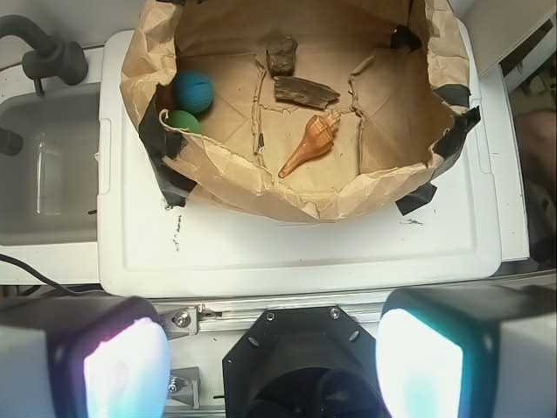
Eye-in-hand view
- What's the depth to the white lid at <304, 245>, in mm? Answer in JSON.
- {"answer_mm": 287}
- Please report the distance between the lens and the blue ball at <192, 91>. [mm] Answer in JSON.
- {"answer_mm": 272}
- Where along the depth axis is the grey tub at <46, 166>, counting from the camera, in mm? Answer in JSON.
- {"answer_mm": 318}
